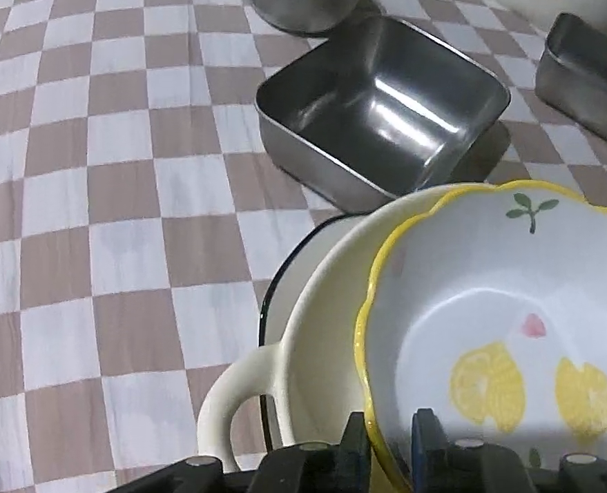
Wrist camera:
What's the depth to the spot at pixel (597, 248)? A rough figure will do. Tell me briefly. 19 centimeters, roughly.
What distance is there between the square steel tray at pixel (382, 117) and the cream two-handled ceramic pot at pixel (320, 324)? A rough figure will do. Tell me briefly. approx 19 centimeters
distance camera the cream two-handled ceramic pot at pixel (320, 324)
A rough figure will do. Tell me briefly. Looks like 17 centimeters.
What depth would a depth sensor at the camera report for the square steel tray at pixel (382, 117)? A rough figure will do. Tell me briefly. Estimated at 32 centimeters.
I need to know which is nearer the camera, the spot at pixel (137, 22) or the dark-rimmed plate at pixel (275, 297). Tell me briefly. The dark-rimmed plate at pixel (275, 297), I think.
